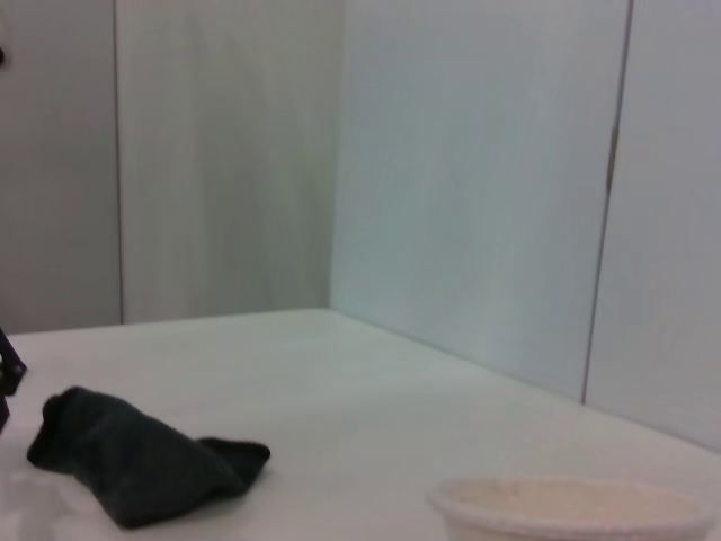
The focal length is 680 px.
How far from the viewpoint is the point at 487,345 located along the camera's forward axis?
24.48 inches

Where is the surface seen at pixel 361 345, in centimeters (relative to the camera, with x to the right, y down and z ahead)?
(-0.7, 7.4, 69.4)

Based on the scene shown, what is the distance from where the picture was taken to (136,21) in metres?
1.321

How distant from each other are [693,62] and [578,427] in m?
0.260

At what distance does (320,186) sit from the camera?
0.927 metres

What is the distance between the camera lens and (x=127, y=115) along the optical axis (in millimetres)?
1398

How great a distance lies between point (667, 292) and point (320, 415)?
26.1 cm

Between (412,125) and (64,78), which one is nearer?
(412,125)

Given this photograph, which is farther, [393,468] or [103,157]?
[103,157]

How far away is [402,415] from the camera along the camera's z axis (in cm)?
51.6

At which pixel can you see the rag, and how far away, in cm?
(135,460), 34.3 cm

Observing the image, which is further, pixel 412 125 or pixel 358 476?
pixel 412 125

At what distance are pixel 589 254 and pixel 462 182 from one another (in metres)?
0.154

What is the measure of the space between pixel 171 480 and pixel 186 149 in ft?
3.177

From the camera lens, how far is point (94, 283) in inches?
65.72

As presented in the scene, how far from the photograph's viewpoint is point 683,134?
45.6cm

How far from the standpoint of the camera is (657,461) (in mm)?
445

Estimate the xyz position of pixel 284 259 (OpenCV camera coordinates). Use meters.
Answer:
(-0.125, -0.019, 1.016)
